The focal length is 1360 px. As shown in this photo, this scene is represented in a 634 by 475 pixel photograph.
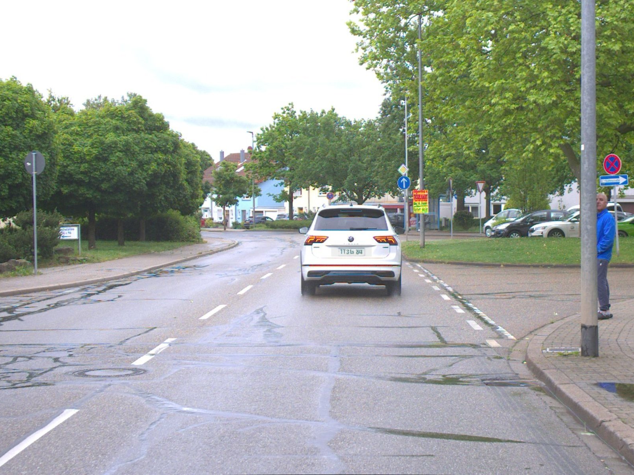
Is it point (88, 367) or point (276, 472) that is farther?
point (88, 367)

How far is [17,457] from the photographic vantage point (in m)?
8.41

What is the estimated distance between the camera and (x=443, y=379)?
1247 centimetres

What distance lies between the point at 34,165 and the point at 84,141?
752cm

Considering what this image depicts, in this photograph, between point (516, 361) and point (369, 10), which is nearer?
point (516, 361)

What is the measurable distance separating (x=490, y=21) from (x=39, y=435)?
32.1 m

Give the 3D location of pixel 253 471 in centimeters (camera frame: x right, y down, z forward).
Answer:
(-37, 137, 799)

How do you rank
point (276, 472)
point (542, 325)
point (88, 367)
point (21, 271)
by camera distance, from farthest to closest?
point (21, 271)
point (542, 325)
point (88, 367)
point (276, 472)

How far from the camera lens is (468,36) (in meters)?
46.0

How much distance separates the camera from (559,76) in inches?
1527

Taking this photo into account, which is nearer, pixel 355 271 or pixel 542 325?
pixel 542 325

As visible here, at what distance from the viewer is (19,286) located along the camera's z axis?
28.2m

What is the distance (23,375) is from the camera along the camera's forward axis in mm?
12837

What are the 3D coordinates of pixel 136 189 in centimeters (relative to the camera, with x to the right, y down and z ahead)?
(-667, -176, 5039)

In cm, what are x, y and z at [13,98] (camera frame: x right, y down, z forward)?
(-945, -429, 4236)

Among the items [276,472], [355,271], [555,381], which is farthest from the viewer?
[355,271]

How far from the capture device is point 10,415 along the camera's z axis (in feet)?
33.5

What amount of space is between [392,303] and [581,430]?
12857mm

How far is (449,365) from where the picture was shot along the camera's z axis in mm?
13475

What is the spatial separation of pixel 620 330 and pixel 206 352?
16.8 ft

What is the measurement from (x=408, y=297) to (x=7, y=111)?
73.3 ft

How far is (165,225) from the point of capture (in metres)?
68.2

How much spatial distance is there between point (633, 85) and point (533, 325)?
1046 inches
